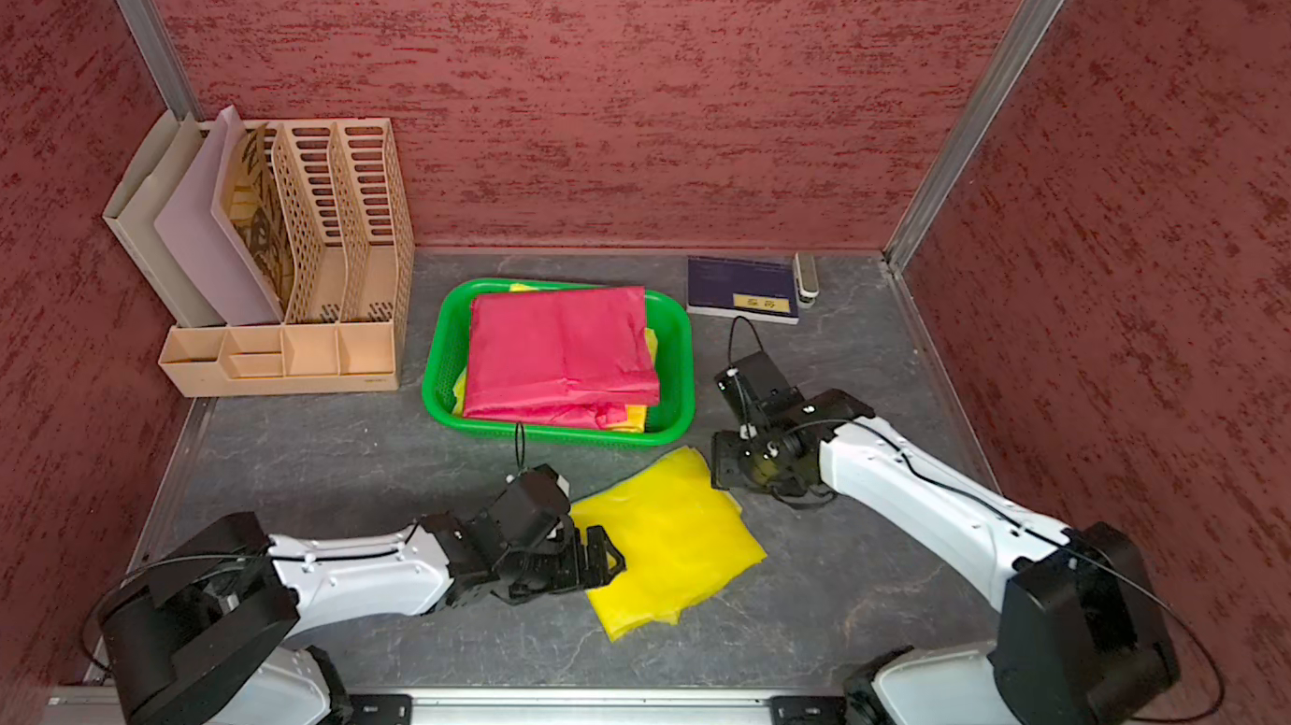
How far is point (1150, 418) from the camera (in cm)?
75.3
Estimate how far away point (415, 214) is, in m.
1.20
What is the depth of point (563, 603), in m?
0.85
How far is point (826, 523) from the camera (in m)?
0.92
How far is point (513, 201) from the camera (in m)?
1.18
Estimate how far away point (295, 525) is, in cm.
91.7
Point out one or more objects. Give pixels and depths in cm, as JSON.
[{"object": "beige folder", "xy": [132, 214], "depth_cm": 85.5}, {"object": "lilac folder", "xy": [197, 228], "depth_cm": 91.9}, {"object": "dark blue notebook", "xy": [734, 290], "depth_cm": 116.7}, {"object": "brown patterned folder", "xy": [256, 203], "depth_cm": 101.4}, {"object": "small grey white eraser", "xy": [803, 296], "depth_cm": 114.3}, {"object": "beige plastic file organizer", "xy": [349, 265], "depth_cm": 117.9}]
